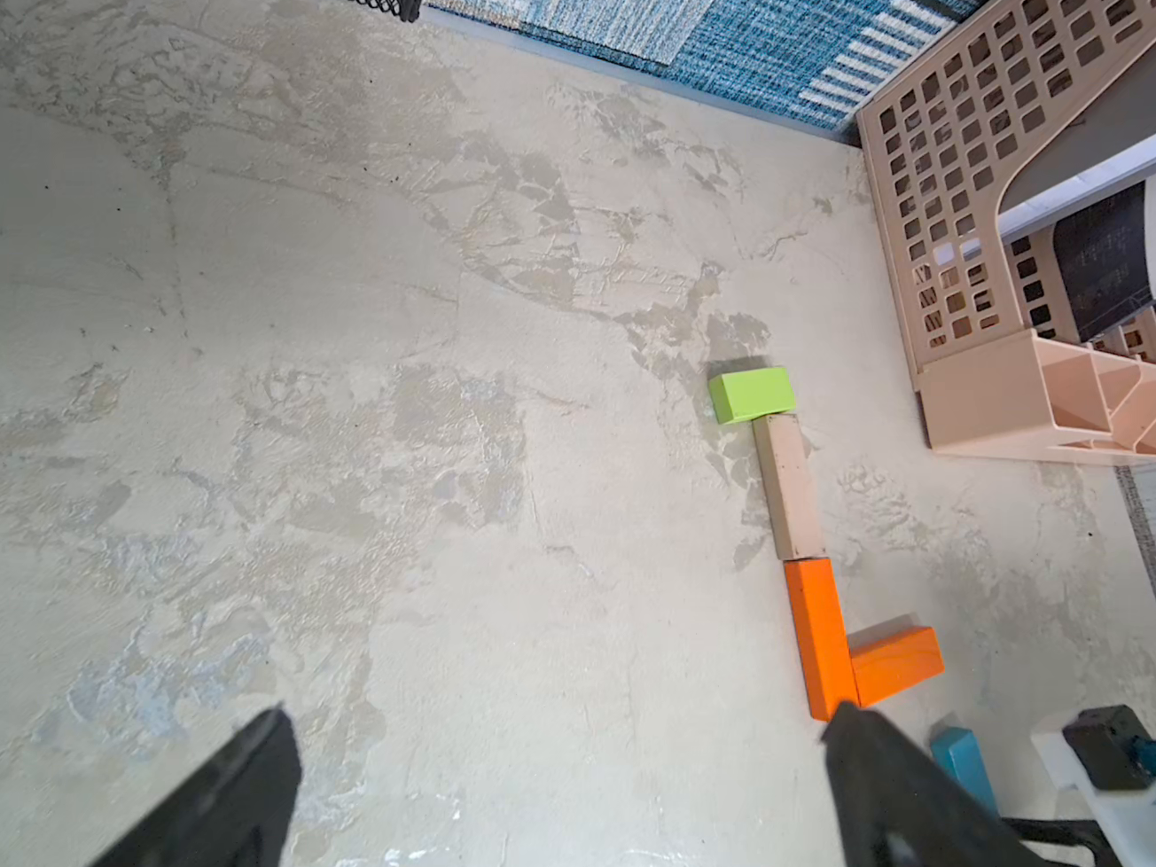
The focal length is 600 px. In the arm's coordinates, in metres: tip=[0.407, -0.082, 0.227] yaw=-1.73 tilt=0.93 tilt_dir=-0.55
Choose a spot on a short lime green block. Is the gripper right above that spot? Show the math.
Short lime green block: pixel (749, 393)
Spot straight below the gripper: (379, 681)
Error right in the picture ≈ 0.214 m
Error up in the picture ≈ 0.160 m
Picture right, in the arm's axes = (cos(yaw), sin(yaw)) = (cos(-1.73), sin(-1.73)) = (-0.159, -0.987)
Picture up, in the arm's axes = (-sin(yaw), cos(yaw)) = (0.987, -0.159)
Move = error right × picture right + error up × picture up = 0.214 × (-0.159, -0.987) + 0.160 × (0.987, -0.159) = (0.124, -0.237) m
Goal = tip + move = (0.407, -0.082) + (0.124, -0.237) = (0.531, -0.319) m
Length of the move = √(0.124² + (-0.237)²) = 0.267 m
Lined up (within 0.02 m)? 0.267 ≥ 0.02, so no
